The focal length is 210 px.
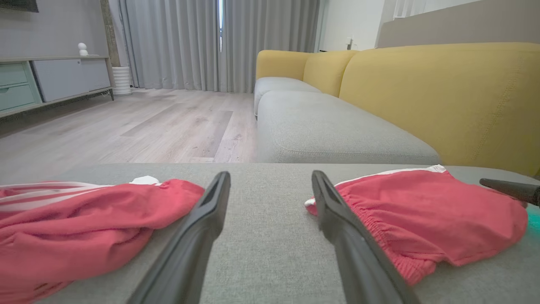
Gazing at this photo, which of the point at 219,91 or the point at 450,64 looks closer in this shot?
the point at 450,64

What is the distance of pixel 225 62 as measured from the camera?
11.099 ft

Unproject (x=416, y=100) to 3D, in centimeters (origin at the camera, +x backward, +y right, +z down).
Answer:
(-81.9, 58.5, -20.5)

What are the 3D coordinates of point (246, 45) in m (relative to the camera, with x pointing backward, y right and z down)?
(-3.321, -0.364, -1.680)

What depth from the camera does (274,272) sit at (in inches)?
7.29

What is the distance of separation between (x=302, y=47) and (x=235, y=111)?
1847 mm

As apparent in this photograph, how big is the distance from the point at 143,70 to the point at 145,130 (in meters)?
2.300

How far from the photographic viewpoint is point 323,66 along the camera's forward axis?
194.3 cm

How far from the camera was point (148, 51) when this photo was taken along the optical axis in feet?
10.576

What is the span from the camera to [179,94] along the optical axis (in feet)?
9.890

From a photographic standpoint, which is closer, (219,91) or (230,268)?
(230,268)

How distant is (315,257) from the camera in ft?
0.663

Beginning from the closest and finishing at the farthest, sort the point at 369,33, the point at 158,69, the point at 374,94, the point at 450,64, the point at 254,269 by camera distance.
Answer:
the point at 254,269, the point at 450,64, the point at 374,94, the point at 369,33, the point at 158,69

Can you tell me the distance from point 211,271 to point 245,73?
3594mm

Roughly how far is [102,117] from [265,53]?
1911 millimetres

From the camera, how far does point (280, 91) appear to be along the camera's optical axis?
58.60 inches

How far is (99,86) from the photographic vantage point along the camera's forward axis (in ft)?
7.276
